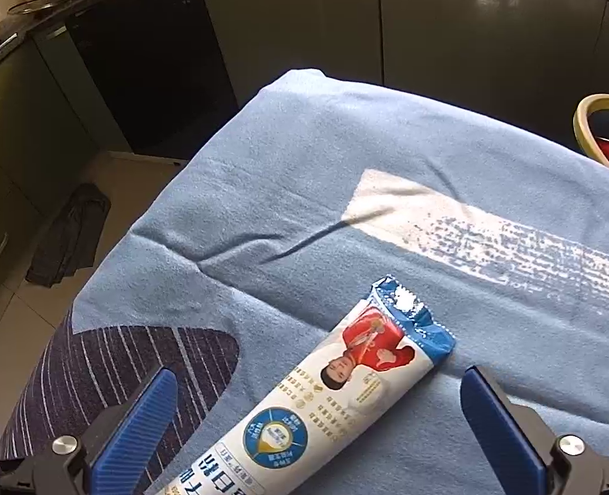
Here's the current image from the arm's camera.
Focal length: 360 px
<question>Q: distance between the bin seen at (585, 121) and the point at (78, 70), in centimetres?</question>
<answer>141.6</answer>
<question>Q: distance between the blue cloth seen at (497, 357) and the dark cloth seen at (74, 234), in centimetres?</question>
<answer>150.7</answer>
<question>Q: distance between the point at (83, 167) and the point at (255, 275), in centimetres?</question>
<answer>161.3</answer>
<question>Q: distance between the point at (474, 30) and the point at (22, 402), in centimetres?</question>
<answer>74.3</answer>
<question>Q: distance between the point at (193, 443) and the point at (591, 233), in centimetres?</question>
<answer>21.4</answer>
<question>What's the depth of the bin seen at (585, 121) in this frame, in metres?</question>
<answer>0.265</answer>
